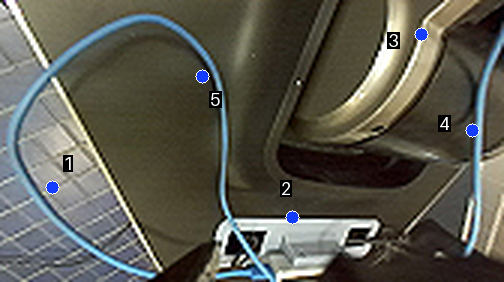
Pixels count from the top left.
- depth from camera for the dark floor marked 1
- Roughly 0.487 meters
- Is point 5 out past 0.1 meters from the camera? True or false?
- True
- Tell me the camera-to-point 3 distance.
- Roughly 0.134 meters
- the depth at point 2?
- Roughly 0.266 meters
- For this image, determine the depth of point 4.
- Roughly 0.175 meters
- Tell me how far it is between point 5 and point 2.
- Roughly 0.163 meters
